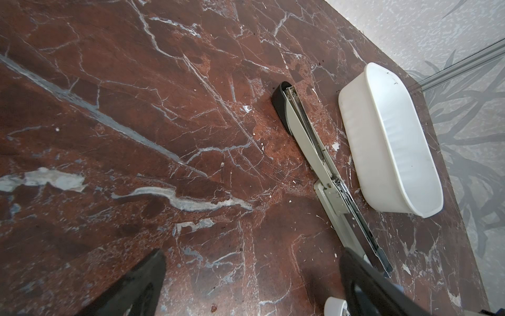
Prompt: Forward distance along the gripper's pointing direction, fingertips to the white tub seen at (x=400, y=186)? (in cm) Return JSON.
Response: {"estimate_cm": 13.7}

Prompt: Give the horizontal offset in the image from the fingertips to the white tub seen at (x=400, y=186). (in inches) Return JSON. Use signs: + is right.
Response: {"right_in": 8.2}

